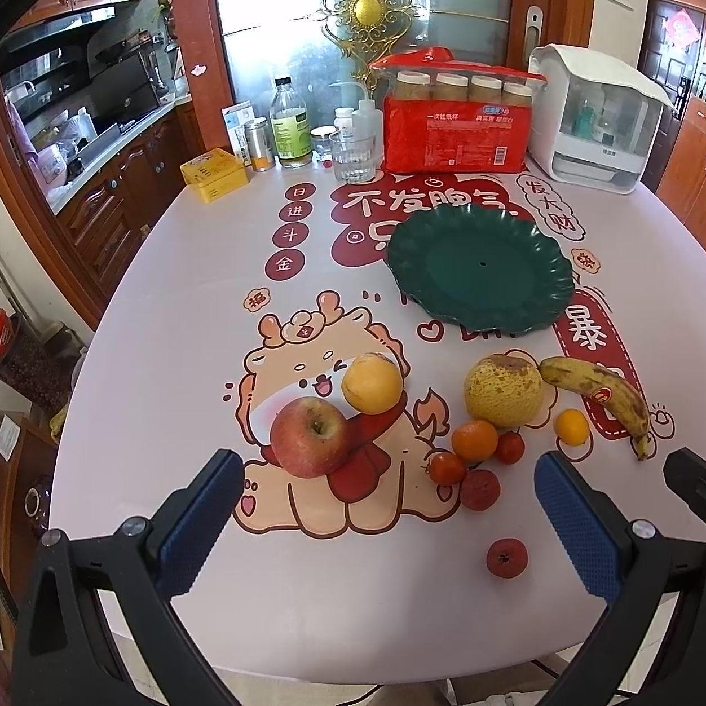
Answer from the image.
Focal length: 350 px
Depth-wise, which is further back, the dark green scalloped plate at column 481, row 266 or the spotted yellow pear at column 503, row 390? I think the dark green scalloped plate.
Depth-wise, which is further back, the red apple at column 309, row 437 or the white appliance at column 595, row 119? I think the white appliance.
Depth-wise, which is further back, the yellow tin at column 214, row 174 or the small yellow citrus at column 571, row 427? I think the yellow tin.
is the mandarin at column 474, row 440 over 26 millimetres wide Yes.
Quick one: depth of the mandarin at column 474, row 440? 0.268 metres, roughly.
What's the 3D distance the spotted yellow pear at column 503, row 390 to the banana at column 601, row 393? That's roughly 0.125 metres.
